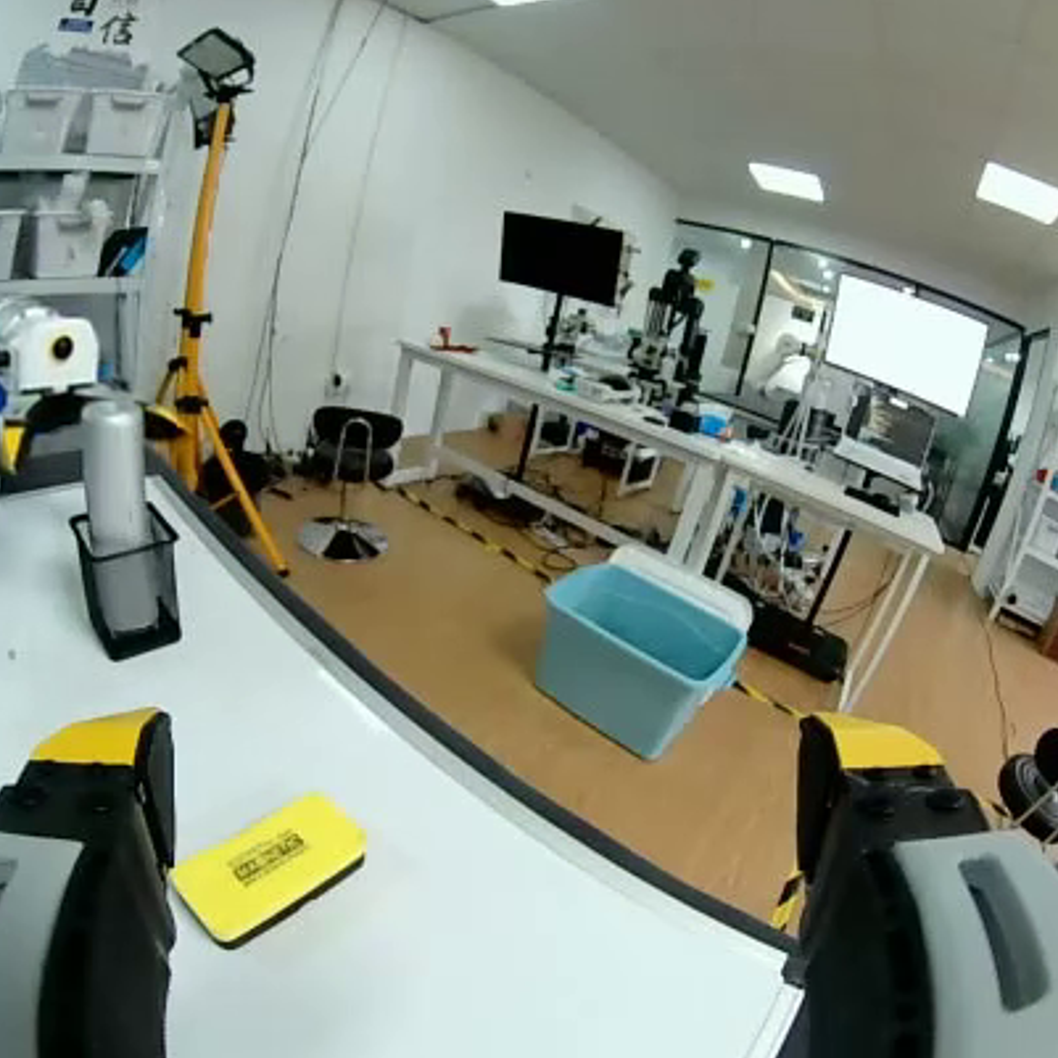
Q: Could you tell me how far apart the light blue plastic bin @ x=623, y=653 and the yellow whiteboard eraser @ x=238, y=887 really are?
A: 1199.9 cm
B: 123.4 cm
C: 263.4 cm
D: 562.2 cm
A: B
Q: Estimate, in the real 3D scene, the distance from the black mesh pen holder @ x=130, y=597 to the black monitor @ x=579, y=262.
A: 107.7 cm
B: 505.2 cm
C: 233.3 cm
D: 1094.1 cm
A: C
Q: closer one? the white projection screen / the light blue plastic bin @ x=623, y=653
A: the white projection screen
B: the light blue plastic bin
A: B
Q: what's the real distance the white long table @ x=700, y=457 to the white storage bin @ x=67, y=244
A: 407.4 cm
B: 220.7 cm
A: B
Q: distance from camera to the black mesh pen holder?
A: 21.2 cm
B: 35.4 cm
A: B
